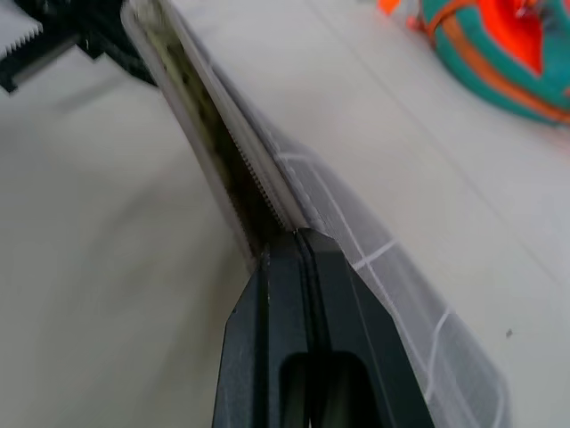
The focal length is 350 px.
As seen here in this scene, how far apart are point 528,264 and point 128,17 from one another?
30.6 centimetres

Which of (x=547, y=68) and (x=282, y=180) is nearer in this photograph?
(x=282, y=180)

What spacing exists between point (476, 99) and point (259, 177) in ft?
1.44

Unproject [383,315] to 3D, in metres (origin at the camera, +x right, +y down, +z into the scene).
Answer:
(0.019, 0.019, 0.064)

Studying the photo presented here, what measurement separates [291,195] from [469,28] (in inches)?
17.01

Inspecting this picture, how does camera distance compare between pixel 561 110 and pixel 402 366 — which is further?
pixel 561 110

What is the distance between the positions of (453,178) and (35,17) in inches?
12.44

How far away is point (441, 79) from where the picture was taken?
448mm

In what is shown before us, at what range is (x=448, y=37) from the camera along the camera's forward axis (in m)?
0.43

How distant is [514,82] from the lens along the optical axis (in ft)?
1.37

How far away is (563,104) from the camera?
1.360 feet

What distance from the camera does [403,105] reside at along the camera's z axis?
1.249 ft

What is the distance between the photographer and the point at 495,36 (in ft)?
1.32

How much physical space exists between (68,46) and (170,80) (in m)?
0.08

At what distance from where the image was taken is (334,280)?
6.8cm

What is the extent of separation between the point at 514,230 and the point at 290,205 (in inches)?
10.69

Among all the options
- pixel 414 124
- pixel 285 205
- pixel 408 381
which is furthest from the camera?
pixel 414 124

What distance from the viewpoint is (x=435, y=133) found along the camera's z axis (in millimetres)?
361

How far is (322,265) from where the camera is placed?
0.233 feet

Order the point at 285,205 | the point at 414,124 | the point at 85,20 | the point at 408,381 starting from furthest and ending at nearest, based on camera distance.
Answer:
the point at 414,124
the point at 85,20
the point at 285,205
the point at 408,381

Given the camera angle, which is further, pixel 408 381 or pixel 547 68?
pixel 547 68

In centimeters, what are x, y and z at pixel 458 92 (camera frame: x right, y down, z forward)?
(22.4, -15.1, 43.7)

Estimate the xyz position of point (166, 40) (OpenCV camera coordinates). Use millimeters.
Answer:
(-41, -62, 126)
